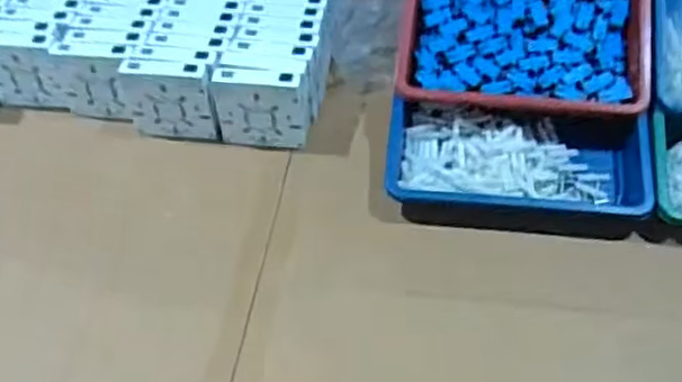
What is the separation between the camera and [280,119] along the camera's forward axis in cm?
67.5

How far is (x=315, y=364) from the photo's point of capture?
0.569m

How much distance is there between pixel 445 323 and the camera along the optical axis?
1.967ft

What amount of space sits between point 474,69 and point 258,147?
228 millimetres

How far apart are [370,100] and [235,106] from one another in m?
0.149

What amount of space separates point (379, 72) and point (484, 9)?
13.0cm

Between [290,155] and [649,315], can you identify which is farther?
[290,155]

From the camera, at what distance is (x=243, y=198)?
2.133 feet

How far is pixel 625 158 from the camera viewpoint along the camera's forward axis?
62.9 centimetres

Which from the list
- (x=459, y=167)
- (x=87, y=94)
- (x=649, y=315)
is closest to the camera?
(x=649, y=315)

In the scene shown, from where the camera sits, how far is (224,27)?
701 millimetres

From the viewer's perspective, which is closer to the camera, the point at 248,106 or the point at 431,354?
the point at 431,354

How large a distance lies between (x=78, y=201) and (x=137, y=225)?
0.067 metres

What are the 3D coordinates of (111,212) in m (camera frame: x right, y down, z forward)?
(-0.211, 0.020, 0.633)

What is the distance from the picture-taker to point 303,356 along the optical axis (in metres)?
0.571

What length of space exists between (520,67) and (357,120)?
0.172 m

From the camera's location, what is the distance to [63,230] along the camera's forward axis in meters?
0.629

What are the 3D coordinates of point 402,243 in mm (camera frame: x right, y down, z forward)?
(57, 49, 641)

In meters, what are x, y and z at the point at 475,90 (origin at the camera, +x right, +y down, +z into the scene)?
(0.130, -0.098, 0.667)

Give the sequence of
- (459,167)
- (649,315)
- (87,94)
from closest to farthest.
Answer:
(649,315), (459,167), (87,94)

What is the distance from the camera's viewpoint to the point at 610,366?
0.570 m

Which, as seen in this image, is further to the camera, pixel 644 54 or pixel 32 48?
pixel 32 48

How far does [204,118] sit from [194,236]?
13.9 cm
